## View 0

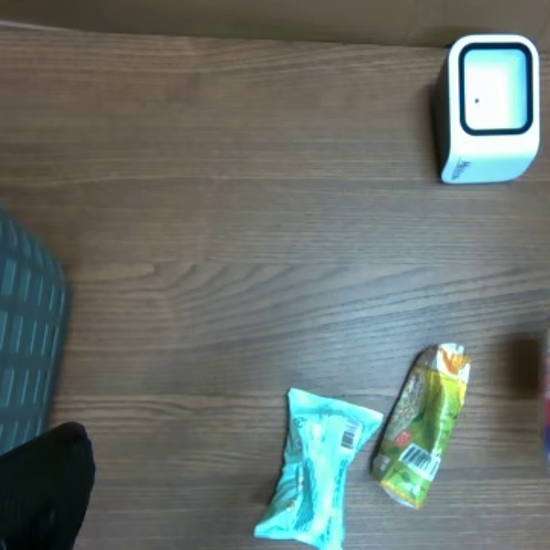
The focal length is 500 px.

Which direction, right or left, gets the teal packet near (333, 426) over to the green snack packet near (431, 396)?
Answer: right
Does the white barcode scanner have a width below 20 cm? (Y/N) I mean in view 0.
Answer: Y
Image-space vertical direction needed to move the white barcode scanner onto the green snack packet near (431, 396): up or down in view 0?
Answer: down
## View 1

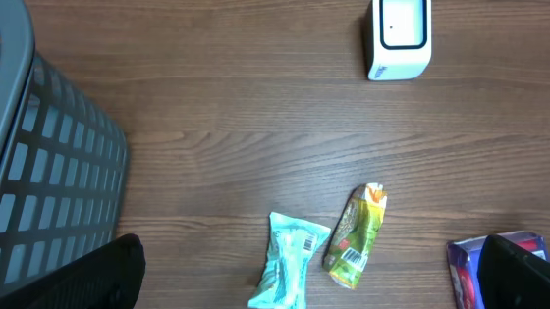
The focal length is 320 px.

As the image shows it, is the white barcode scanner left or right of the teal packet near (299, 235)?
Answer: right
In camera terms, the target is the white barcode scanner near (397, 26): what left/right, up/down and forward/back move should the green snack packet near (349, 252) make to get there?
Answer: right by 7.8 cm, up by 31.2 cm and forward by 5.7 cm
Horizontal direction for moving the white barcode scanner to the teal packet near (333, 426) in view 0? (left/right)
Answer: left
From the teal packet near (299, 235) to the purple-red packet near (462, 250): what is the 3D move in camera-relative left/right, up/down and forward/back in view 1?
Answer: right by 22.4 cm, down by 2.2 cm and forward by 0.2 cm
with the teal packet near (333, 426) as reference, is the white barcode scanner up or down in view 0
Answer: up
